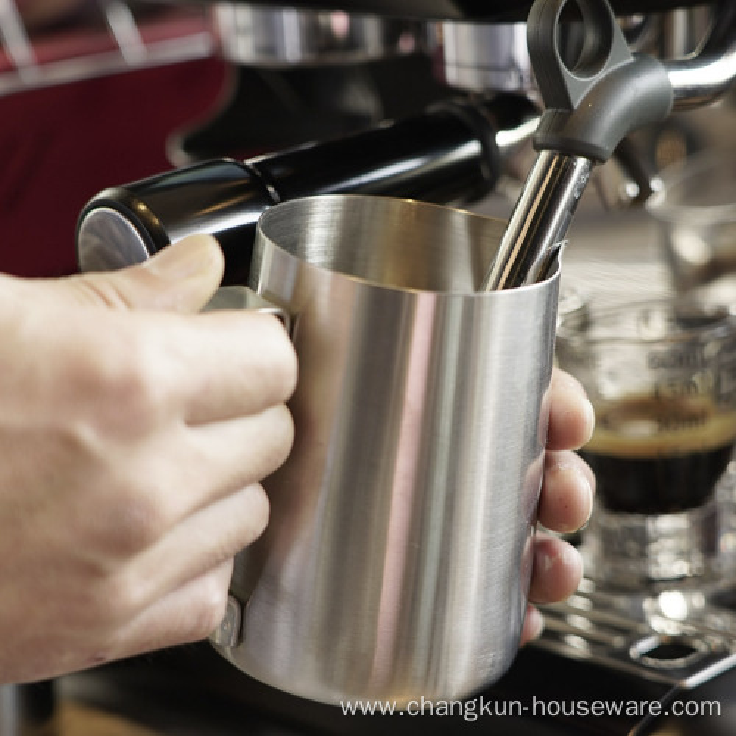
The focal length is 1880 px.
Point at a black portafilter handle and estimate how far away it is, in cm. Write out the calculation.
Pixel: (302, 171)
Endpoints: (77, 237), (532, 114)
Size in the image = √((532 − 77)² + (237 − 114)²) = 471 px
True size ≈ 12.5 cm
Distance = focal length × true size ÷ size in the image = 1880 × 12.5 ÷ 471 = 49.9 cm
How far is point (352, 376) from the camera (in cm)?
40.7
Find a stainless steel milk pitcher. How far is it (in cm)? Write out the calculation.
Pixel: (395, 457)
Endpoints: (377, 695), (412, 200)
Size in the image = √((412 − 377)² + (695 − 200)²) = 496 px
True size ≈ 11.1 cm
Distance = focal length × true size ÷ size in the image = 1880 × 11.1 ÷ 496 = 42.1 cm
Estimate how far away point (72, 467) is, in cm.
39.1
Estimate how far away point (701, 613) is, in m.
0.561
